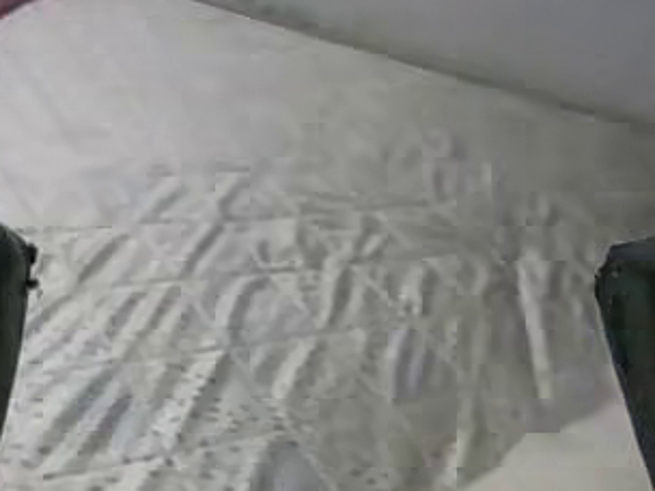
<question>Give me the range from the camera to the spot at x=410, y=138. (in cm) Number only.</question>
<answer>115.8</answer>
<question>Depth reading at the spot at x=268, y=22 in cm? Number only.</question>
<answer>143.2</answer>
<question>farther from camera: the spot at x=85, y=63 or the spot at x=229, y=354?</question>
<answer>spot at x=85, y=63</answer>
